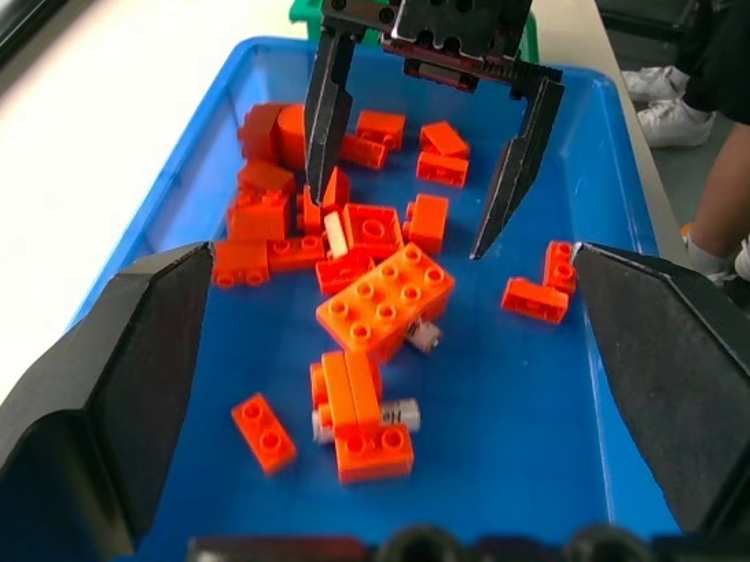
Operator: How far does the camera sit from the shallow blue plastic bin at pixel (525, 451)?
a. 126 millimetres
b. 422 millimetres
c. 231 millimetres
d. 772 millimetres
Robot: c
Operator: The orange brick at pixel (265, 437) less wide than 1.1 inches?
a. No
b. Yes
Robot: b
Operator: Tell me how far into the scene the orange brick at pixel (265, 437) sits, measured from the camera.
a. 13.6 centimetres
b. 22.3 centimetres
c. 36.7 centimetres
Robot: b
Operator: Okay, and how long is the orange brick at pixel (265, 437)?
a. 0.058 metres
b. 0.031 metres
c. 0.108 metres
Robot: b
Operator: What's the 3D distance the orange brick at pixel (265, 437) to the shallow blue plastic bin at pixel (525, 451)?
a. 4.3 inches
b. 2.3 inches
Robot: a
